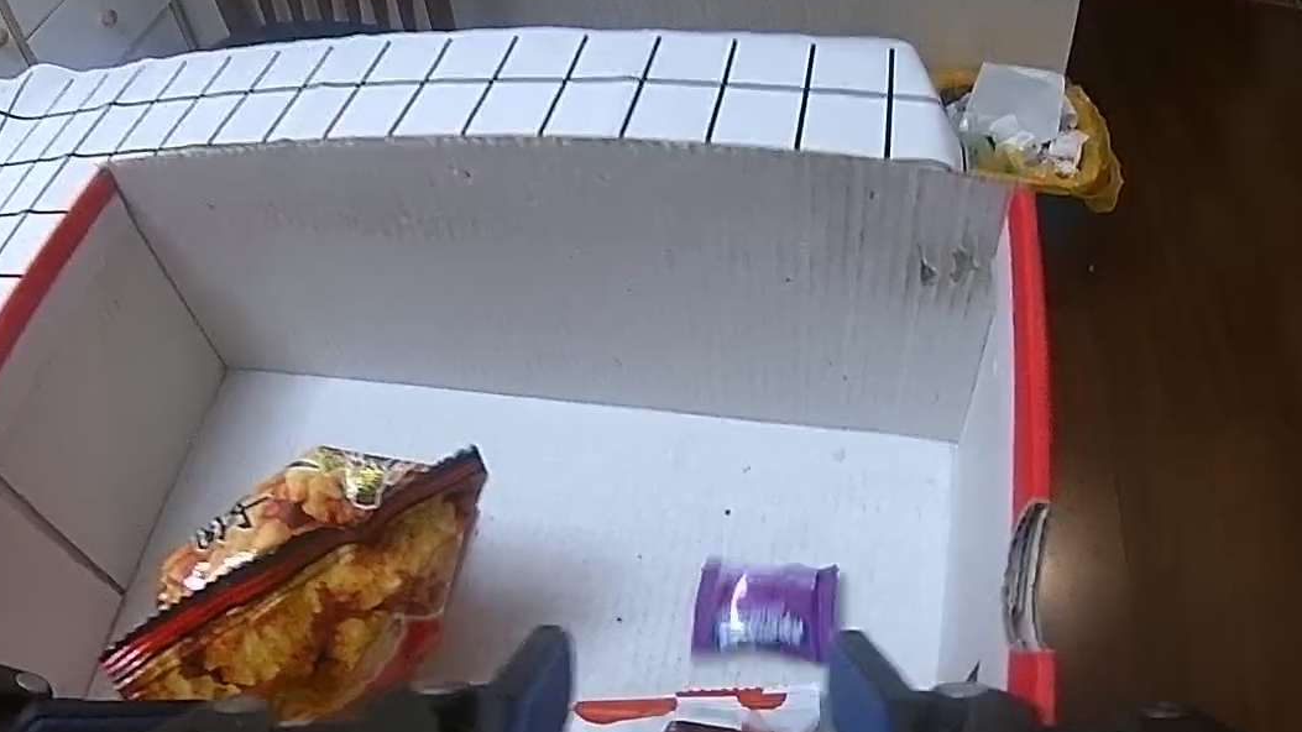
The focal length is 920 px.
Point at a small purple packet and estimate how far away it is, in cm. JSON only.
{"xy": [744, 606], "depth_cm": 25.3}
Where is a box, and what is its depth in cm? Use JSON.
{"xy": [690, 349], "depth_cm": 26.9}
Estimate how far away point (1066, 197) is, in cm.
103.5
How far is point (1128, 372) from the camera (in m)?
1.203
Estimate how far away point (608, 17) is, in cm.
112.1
